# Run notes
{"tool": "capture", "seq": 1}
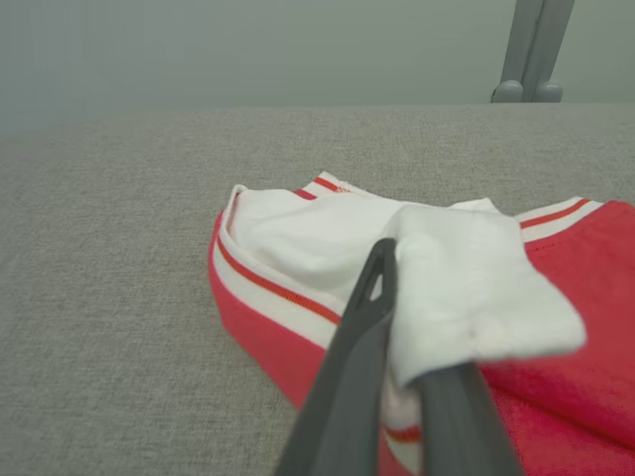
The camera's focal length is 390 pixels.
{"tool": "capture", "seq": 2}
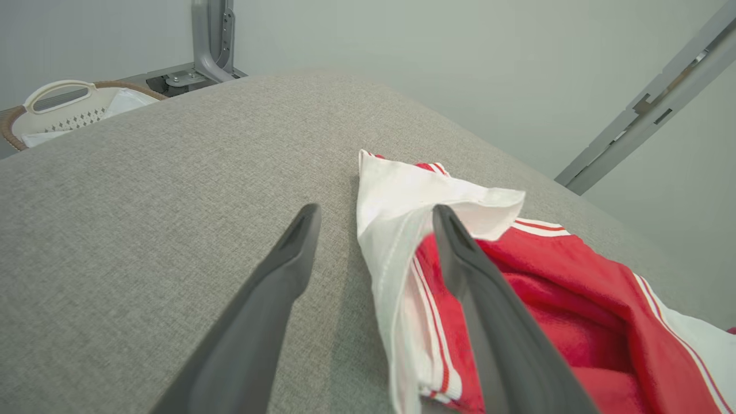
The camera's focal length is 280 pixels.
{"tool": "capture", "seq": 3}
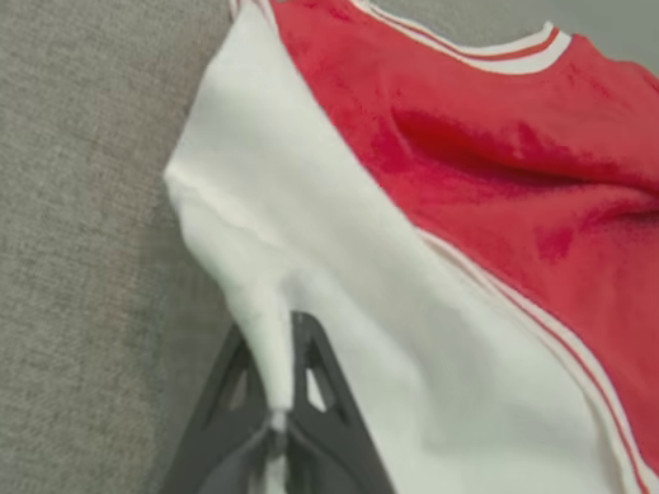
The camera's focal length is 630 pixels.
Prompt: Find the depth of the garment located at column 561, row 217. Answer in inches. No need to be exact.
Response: About 7 inches

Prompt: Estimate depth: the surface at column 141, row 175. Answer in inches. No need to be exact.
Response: About 5 inches

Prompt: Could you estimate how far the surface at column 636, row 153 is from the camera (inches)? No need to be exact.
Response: About 8 inches

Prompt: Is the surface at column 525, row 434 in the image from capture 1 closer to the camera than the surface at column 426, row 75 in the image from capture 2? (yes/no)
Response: Yes

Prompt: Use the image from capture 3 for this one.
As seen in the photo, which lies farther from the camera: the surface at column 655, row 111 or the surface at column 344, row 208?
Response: The surface at column 655, row 111

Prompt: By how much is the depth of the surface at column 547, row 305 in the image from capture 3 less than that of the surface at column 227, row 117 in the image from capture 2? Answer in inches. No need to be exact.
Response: 3 inches

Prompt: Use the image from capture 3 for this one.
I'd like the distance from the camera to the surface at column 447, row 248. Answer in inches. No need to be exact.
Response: About 6 inches

